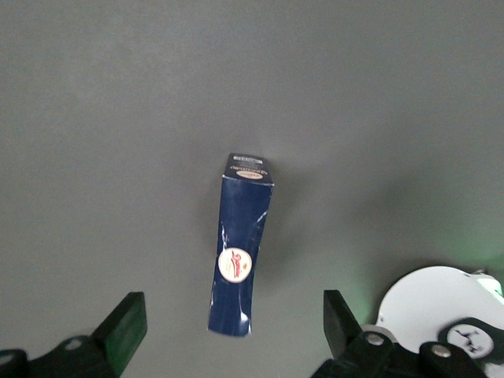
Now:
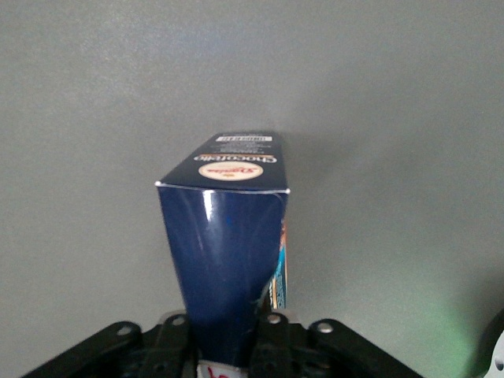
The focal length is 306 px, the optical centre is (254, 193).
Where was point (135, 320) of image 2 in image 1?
[149, 269]
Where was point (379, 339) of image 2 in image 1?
[308, 300]
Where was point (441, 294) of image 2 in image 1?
[350, 273]
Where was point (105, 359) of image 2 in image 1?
on the gripper
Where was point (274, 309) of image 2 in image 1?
on the gripper
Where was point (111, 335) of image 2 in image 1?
on the gripper
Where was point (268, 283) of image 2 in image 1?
on the gripper
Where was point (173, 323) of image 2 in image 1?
on the gripper
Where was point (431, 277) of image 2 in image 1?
[343, 260]
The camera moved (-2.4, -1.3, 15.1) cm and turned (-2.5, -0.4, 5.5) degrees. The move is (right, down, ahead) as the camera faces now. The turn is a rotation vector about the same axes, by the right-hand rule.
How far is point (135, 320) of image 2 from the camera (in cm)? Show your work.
In image 1: (149, 269)
Lens distortion: small
Without the rotation = (149, 269) rotated by (2.5, 0.4, -5.5) degrees = (159, 264)
Shift in y = 264 − 320 = -56 px
Pixels from centre = 264 − 193 = 71 px
Depth = (focal length × move down − pixels from centre × move ahead) / shift = (306 × (-1.3) − 71 × 15.1) / (-56) = (-397.8 − 1072.1) / (-56) = -1469.9 / (-56) = 26.2 cm
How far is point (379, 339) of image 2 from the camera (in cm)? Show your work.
In image 1: (308, 300)
Lens distortion: small
Without the rotation = (308, 300) rotated by (2.5, 0.4, -5.5) degrees = (319, 280)
Shift in x = 319 − 379 = -60 px
Pixels from centre = 319 − 254 = 65 px
Depth = (focal length × move right − pixels from centre × move ahead) / shift = (306 × (-2.4) − 65 × 15.1) / (-60) = (-734.4 − 981.5) / (-60) = -1715.9 / (-60) = 28.6 cm
